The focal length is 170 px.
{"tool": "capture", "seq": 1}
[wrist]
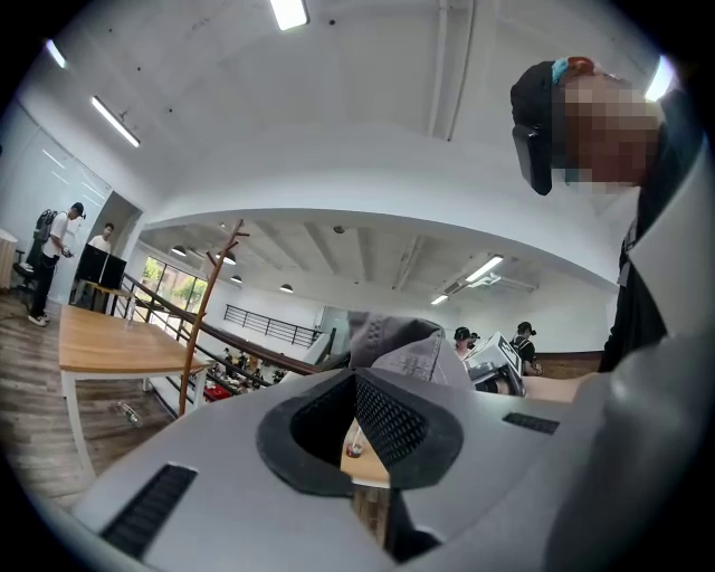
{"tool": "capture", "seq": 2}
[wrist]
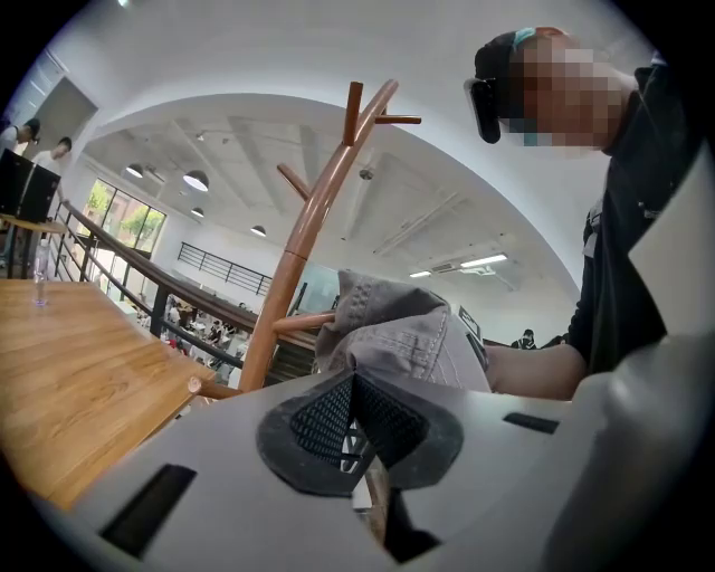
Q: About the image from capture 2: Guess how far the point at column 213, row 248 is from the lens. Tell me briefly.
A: Estimated at 414cm.
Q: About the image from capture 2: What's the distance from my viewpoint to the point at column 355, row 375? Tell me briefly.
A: Close to 10cm.
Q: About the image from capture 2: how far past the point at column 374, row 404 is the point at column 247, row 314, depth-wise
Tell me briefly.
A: Just about 45cm.
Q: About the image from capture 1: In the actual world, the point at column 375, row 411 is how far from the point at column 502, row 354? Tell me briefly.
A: ~31cm
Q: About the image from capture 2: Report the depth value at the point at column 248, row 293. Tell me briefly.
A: It's about 448cm away.
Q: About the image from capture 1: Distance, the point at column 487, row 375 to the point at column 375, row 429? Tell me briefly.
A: Roughly 29cm in a straight line.
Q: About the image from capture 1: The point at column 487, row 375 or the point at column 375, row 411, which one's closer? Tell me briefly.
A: I'd say the point at column 375, row 411.
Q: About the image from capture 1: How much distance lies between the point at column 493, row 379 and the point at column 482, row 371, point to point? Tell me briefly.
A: Somewhere around 3cm.
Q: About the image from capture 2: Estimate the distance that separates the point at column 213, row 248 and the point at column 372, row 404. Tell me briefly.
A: Around 599cm.
